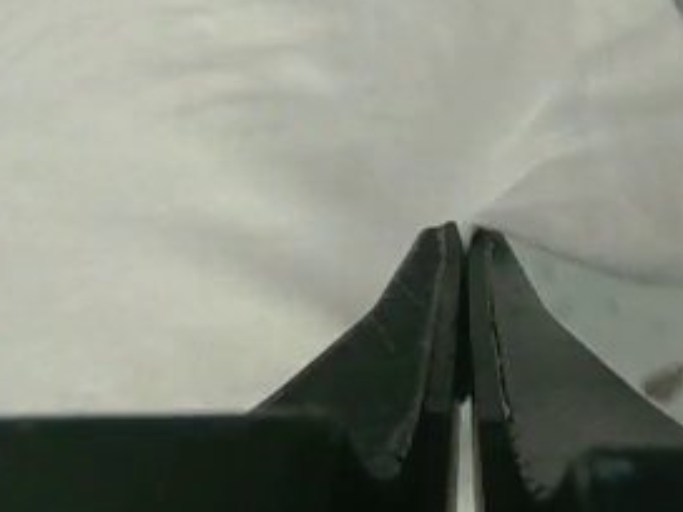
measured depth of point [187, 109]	32 cm
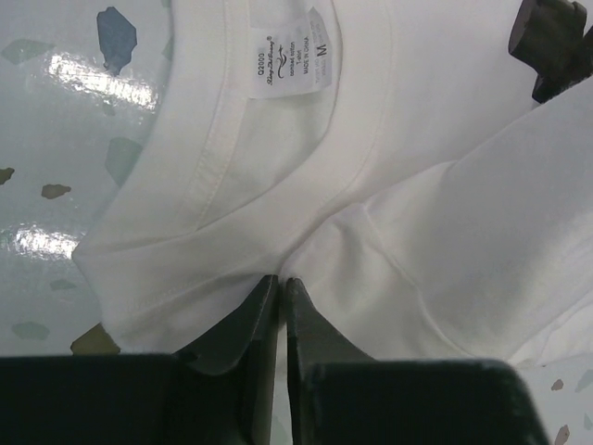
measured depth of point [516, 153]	15 cm
